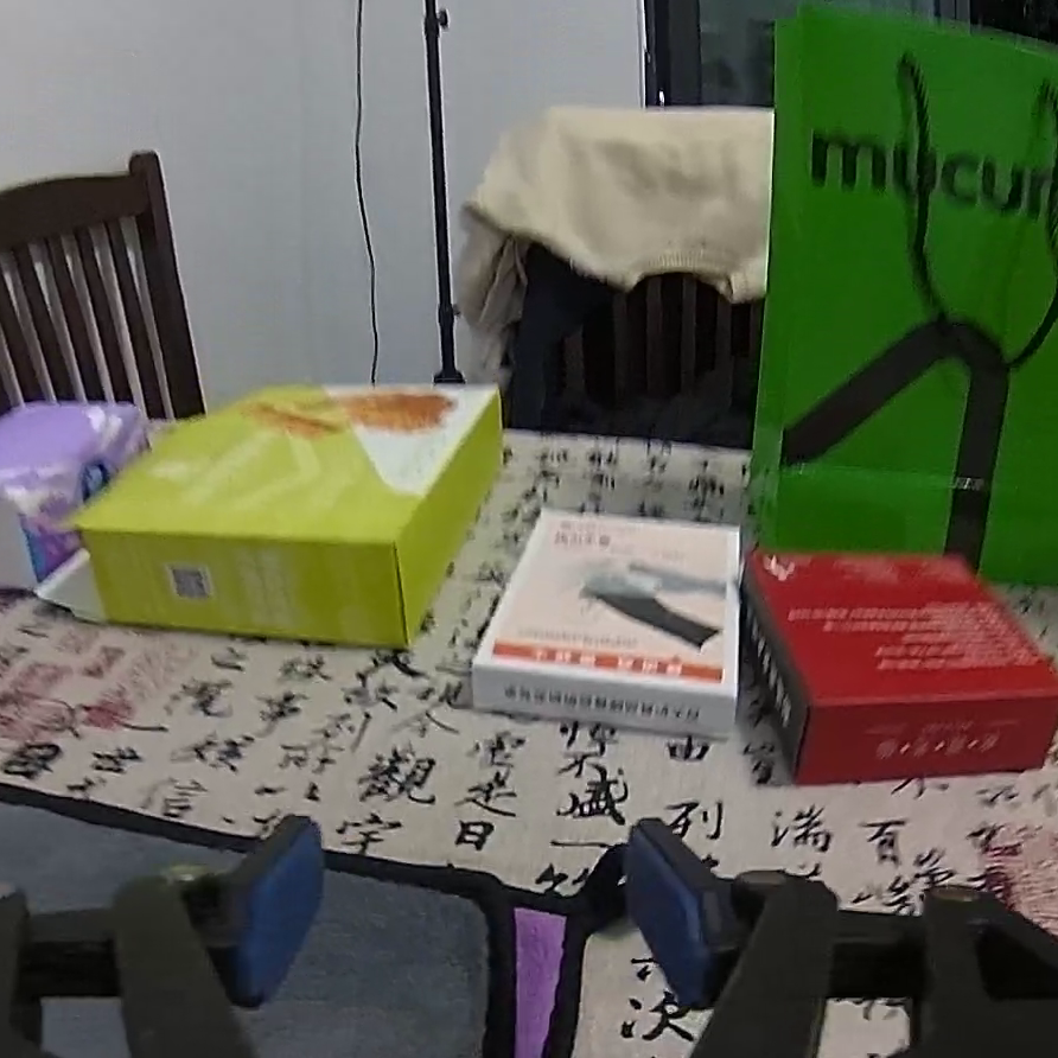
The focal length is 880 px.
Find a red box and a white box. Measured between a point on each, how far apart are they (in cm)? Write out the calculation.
Red box: at (900, 663), depth ≈ 29.1 cm
White box: at (611, 622), depth ≈ 34.4 cm
Offset in the image plane ≈ 10.0 cm
Depth offset = 34.4 - 29.1 = 5.3 cm
Total distance = √(offset in the image plane² + depth offset²) = √(10.0² + 5.3²) = 11.3 cm
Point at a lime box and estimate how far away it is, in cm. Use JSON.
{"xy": [297, 509], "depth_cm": 37.3}
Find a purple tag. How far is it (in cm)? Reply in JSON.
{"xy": [540, 972], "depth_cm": 22.6}
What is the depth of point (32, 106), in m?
0.850
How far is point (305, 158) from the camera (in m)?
1.447
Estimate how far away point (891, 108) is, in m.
0.306
